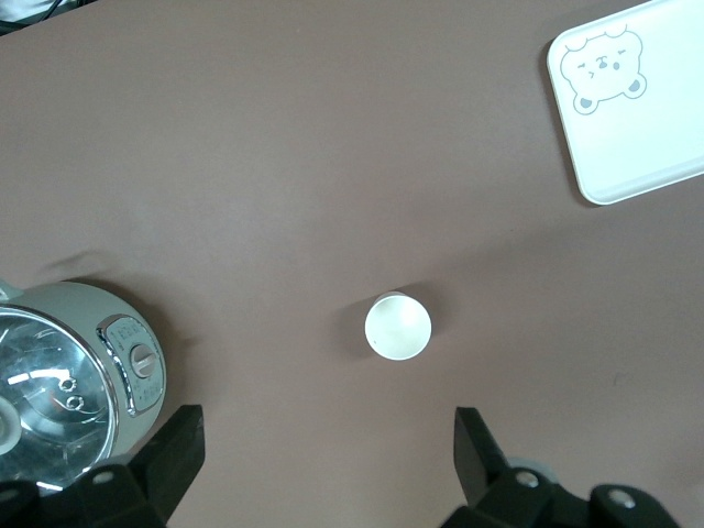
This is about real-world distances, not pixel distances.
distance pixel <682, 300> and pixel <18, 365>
854 mm
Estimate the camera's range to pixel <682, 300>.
568 mm
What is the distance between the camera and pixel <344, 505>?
616 mm
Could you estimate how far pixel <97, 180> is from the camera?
560 mm
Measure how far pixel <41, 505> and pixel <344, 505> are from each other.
591 mm
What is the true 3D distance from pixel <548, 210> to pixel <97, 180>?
596 mm
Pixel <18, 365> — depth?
512 mm
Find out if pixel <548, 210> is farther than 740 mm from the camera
no
